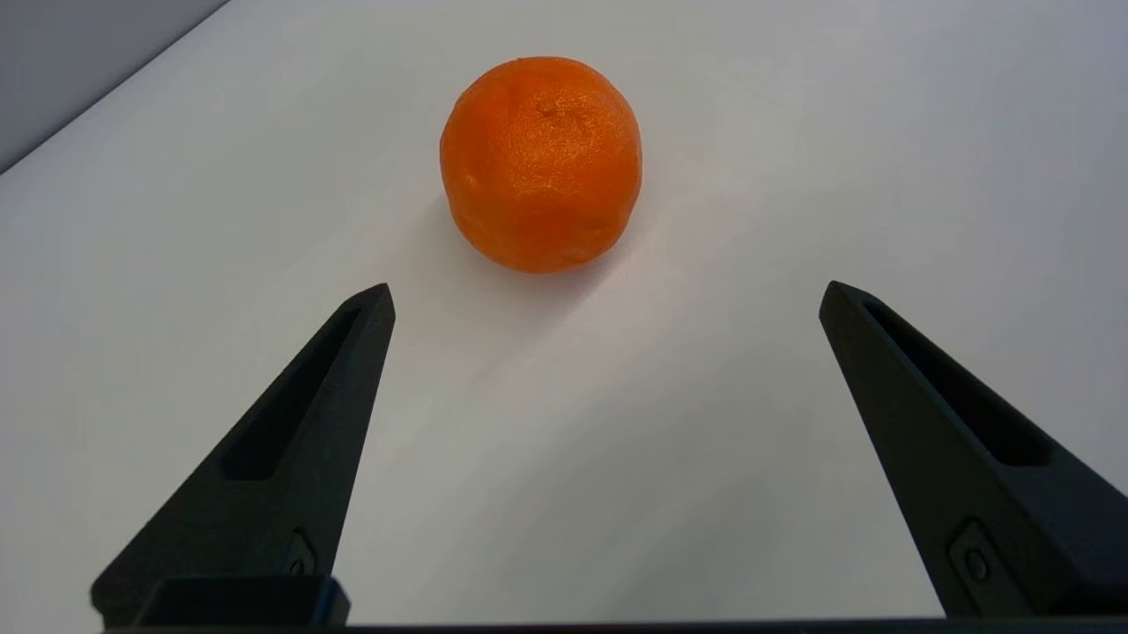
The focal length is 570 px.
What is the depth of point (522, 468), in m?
0.234
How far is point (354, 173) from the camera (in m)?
0.256
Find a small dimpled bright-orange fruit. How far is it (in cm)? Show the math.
Location: (541, 165)
Edges: (534, 57), (548, 272)
Size in pixels = sqrt((548 - 534)**2 + (272 - 57)**2) = 215 px
Physical size ~ 7.3 cm
Distance from the camera = focal length * physical size / size in pixels = 570 * 7.3 / 215 = 19.4 cm
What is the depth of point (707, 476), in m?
0.236
